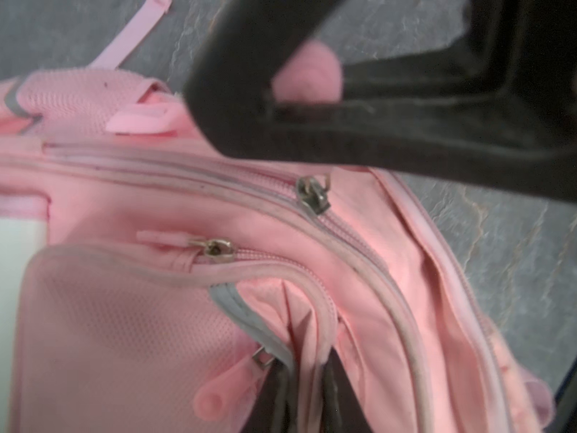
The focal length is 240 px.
Q: What's the distance to the point at (474,308) from the camera position? A rough figure will do. Use a full sentence.
A: The point at (474,308) sits 99 mm from the camera.
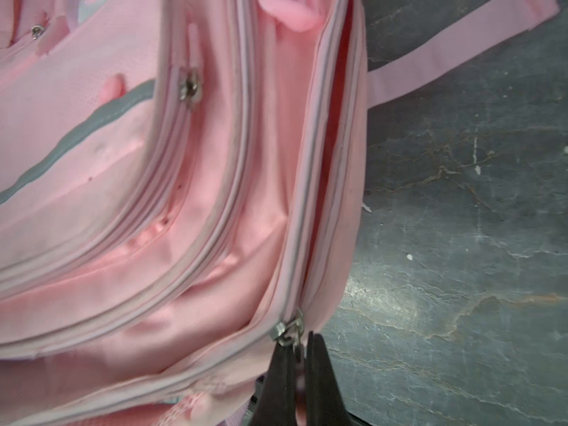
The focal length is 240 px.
Q: What's the distance to the point at (109,393) from the camera position? A rough figure will do. Use a full sentence.
A: The point at (109,393) sits 93 mm from the camera.
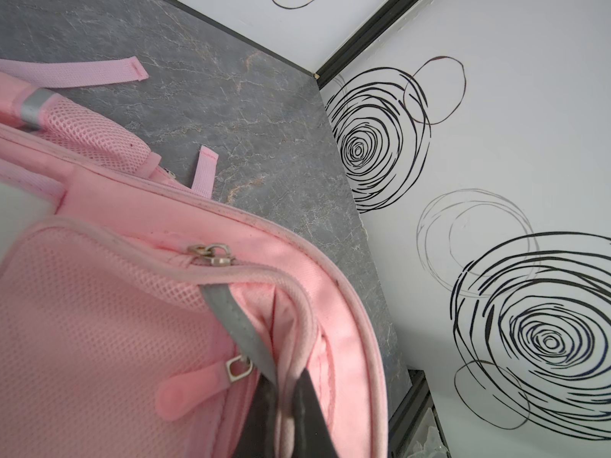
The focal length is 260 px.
Q: What's the distance to the point at (422,76) from the camera position? A rough figure will do. Use a full sentence.
A: The point at (422,76) sits 570 mm from the camera.
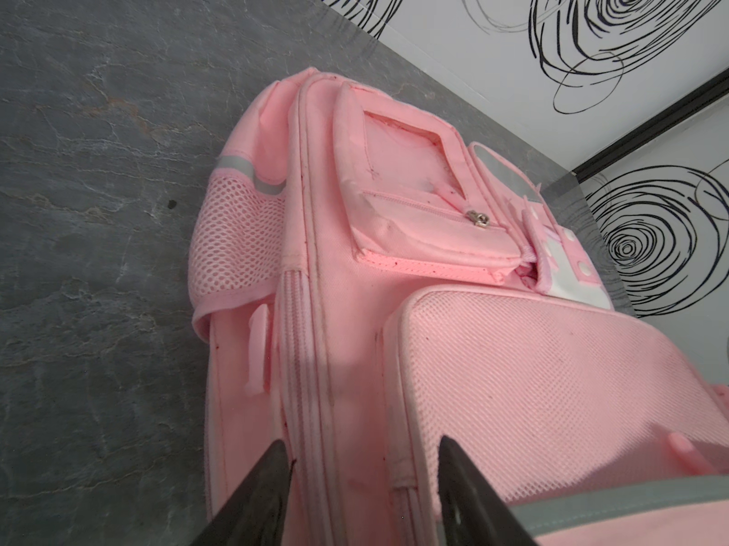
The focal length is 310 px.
Q: What's the distance to the point at (214,136) from the camera position? A rough figure will do. Use a full sentence.
A: The point at (214,136) sits 241 mm from the camera.
